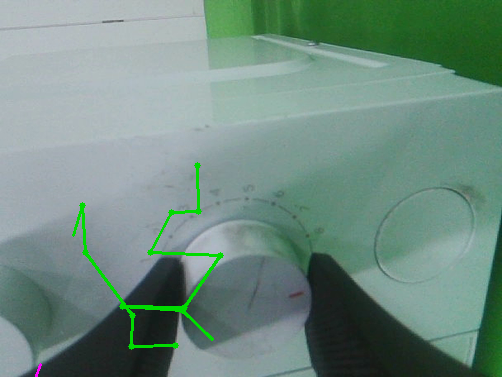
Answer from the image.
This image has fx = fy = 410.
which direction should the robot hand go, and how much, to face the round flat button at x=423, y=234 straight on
6.0 cm to the right and 0.8 cm up
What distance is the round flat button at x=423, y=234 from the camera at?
13.5 cm
